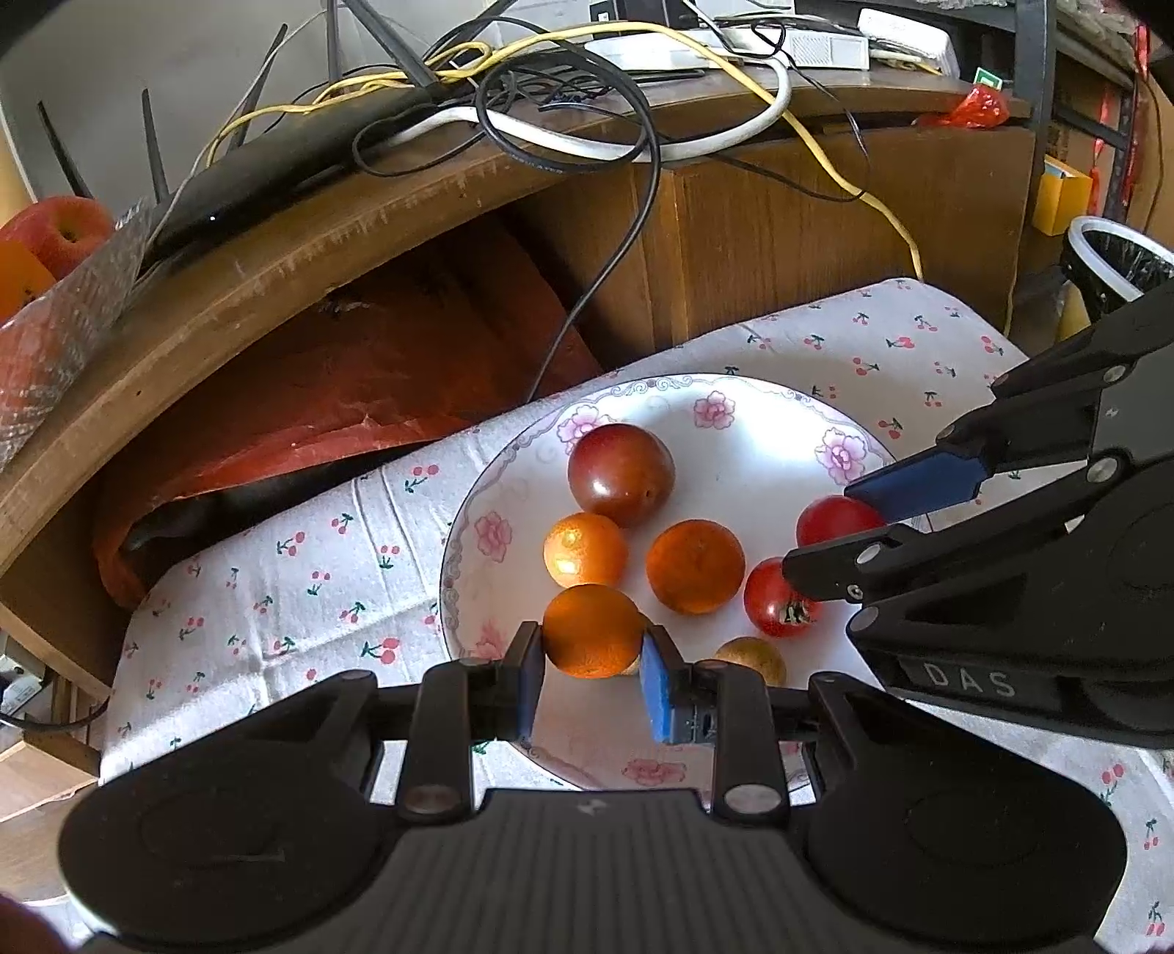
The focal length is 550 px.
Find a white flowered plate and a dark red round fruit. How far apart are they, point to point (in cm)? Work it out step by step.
White flowered plate: pixel (763, 439), depth ~ 23.4 cm
Dark red round fruit: pixel (619, 472), depth ~ 20.6 cm
Offset across the image ~ 6.8 cm
Depth offset = 23.4 - 20.6 = 2.8 cm
Straight-line distance = sqrt(offset across the image**2 + depth offset**2) = sqrt(6.8**2 + 2.8**2) = 7.4 cm
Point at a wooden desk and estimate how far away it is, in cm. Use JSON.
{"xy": [292, 271], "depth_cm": 15.7}
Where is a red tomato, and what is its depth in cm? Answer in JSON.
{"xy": [778, 599], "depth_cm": 17.2}
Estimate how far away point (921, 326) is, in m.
0.275
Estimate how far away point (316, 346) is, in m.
0.276
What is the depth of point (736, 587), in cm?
18.9
